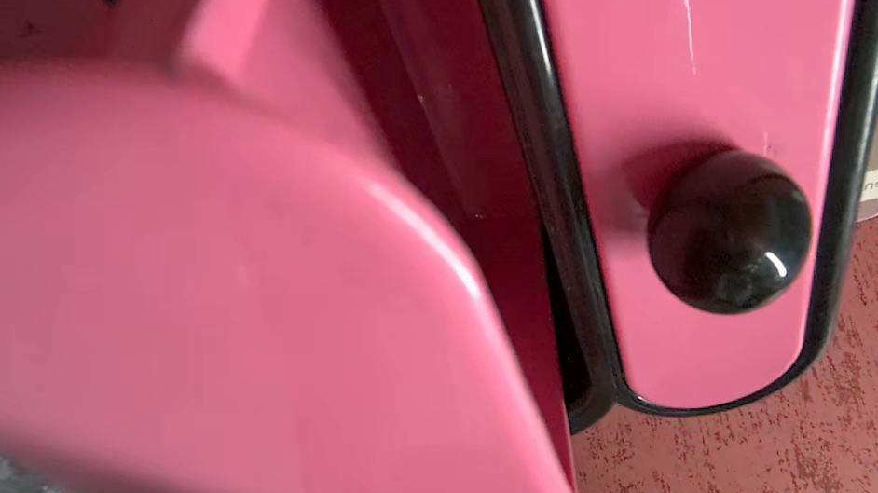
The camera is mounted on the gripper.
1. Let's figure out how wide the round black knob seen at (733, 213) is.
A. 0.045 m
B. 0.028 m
B. 0.028 m
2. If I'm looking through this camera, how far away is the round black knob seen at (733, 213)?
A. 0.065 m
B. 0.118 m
B. 0.118 m
